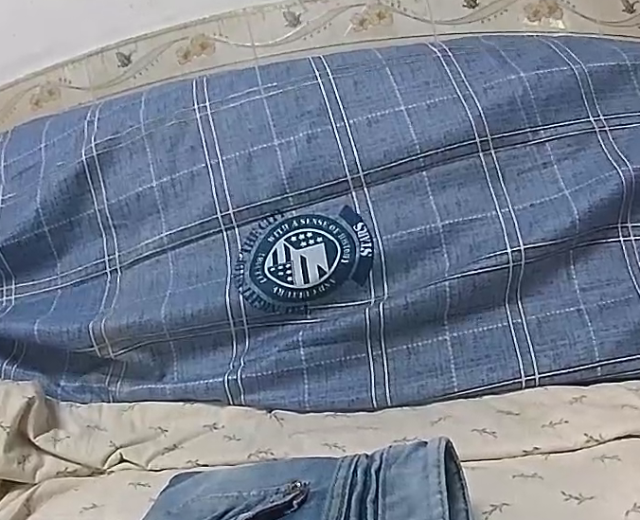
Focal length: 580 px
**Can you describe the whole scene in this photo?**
A large blue fabric with white plaid lines and a round printed emblem stretches across the middle of the view. Below it is cream fabric with a small sprig pattern, with a folded piece of denim lying on it at the bottom edge. Behind is a pale wall with a decorative border of flowers and butterflies.

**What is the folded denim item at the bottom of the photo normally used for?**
Wearing as clothing

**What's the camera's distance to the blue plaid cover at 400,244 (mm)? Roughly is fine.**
Approx. 634 millimeters.

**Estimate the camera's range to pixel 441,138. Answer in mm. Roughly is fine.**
Approx. 656 millimeters.

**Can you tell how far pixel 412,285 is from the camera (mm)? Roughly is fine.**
Approx. 614 millimeters.

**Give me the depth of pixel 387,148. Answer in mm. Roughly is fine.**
Approx. 665 millimeters.

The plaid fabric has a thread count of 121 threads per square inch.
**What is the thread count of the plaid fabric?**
The plaid fabric has a thread count of 121 threads per square inch.

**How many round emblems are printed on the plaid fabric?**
One

